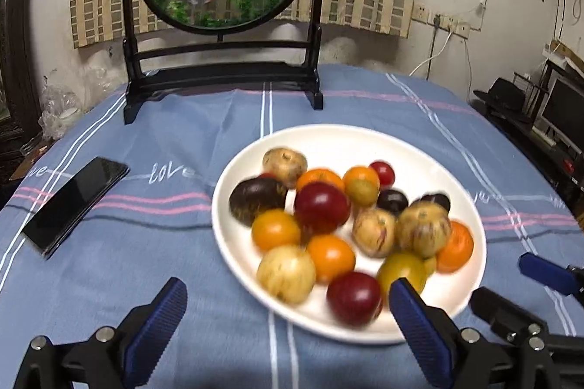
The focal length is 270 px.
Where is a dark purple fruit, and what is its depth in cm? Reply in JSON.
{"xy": [254, 197], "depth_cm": 20.6}
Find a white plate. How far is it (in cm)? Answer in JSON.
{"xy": [338, 148], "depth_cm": 31.2}
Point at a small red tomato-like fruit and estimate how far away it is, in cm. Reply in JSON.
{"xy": [353, 295], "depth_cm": 15.0}
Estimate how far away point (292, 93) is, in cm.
48.9
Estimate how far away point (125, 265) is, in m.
0.20
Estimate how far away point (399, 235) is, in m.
0.18
